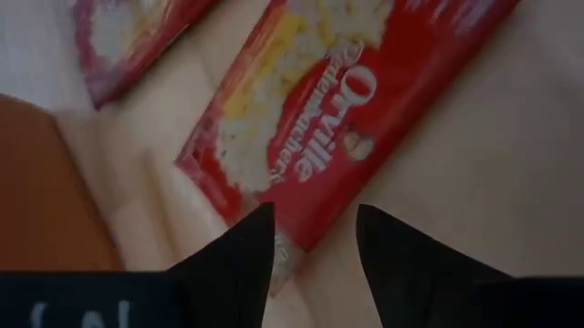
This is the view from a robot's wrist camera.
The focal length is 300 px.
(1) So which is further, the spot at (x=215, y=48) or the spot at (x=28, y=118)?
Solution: the spot at (x=28, y=118)
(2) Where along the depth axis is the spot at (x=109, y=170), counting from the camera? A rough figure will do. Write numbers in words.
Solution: twenty-three centimetres
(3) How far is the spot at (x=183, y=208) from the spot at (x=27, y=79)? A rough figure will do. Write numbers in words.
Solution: twenty-eight centimetres
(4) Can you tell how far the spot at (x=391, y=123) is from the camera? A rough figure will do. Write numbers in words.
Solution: eleven centimetres
